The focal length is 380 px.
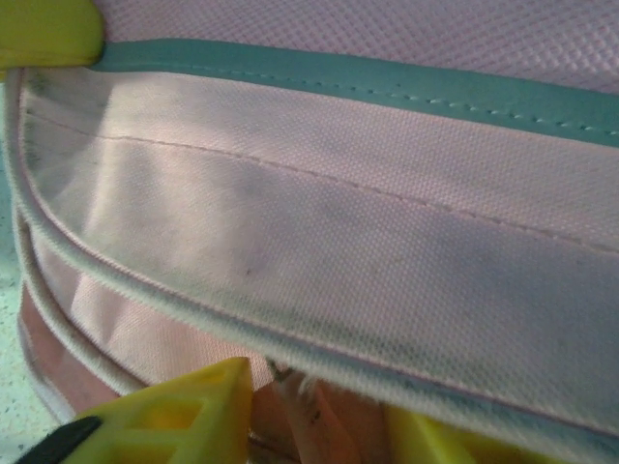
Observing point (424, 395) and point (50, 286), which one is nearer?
point (424, 395)

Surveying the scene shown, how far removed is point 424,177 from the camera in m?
0.086

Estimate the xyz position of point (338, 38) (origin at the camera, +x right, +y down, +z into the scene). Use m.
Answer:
(0.007, -0.048, 0.091)

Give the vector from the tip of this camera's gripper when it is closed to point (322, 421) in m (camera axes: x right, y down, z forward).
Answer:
(0.001, 0.006, -0.012)

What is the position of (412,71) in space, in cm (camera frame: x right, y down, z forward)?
(2.4, -3.8, 8.7)

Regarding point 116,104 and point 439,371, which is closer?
point 439,371

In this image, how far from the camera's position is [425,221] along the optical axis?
0.085 m

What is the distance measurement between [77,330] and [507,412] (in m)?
0.117

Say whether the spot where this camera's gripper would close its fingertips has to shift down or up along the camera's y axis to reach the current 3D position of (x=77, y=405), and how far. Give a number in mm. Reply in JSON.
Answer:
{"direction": "down", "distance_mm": 23}

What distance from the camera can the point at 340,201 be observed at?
0.090m

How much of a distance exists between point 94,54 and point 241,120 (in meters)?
0.052

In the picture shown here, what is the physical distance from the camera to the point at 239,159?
3.82 inches

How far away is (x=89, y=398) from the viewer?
0.124 meters

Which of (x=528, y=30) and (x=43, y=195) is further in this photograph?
(x=43, y=195)

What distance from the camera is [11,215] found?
23.1 cm

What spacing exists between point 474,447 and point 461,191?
0.050m

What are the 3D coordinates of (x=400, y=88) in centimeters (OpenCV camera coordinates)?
(2.1, -3.5, 8.8)

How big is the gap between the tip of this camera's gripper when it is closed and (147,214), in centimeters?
6.0

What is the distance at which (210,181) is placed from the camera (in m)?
0.098

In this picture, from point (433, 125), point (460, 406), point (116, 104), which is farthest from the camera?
point (116, 104)

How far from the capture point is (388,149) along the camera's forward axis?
0.089 m

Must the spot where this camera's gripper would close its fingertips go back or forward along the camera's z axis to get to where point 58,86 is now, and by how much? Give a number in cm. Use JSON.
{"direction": "forward", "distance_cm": 2.0}

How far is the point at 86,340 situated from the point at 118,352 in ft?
0.042

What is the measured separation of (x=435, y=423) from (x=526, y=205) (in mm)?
49

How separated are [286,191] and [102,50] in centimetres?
7.5

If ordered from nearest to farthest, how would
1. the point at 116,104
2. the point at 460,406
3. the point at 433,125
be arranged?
1. the point at 460,406
2. the point at 433,125
3. the point at 116,104

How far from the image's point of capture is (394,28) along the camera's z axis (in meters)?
0.087
